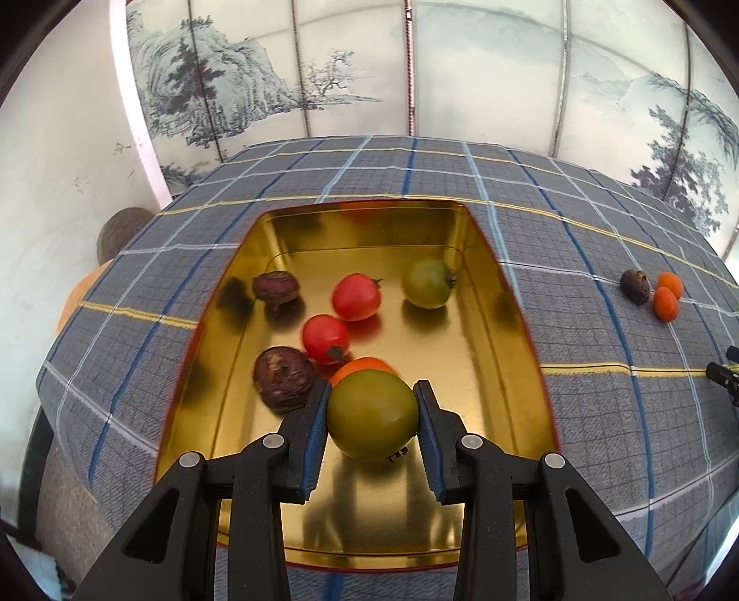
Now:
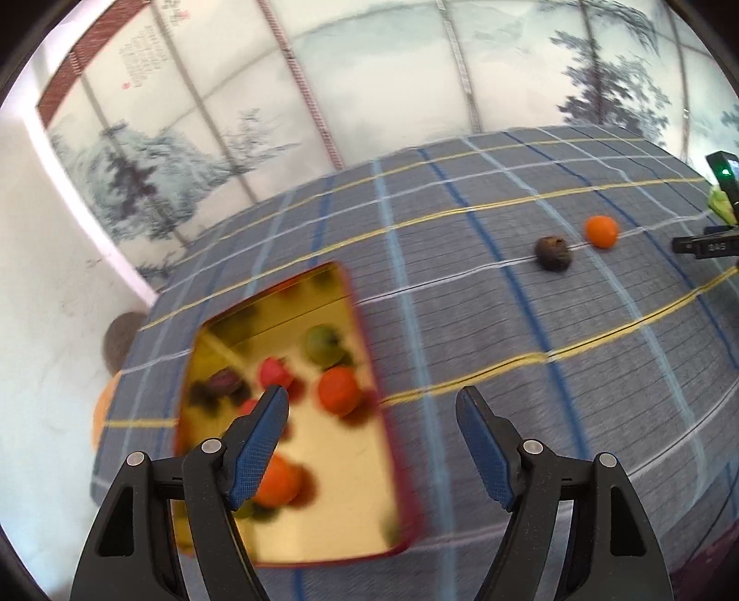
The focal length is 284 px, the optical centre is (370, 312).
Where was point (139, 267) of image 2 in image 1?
[165, 166]
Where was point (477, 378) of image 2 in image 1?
[579, 370]
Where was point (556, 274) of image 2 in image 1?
[635, 305]
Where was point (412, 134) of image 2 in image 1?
[492, 137]
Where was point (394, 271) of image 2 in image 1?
[493, 241]
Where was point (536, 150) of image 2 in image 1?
[614, 198]
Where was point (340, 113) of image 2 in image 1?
[433, 89]
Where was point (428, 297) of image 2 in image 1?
[531, 279]
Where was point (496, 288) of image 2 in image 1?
[592, 297]
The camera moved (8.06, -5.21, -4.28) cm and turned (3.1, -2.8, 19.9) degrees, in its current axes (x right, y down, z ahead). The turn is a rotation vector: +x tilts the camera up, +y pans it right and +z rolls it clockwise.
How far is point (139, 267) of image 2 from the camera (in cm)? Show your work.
In image 1: (165, 166)
Lens distortion: too large to triangulate
Estimated depth ~ 128.5 cm
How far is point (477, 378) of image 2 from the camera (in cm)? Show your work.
In image 1: (579, 370)
Lens distortion: too large to triangulate
Estimated depth ~ 18.9 cm
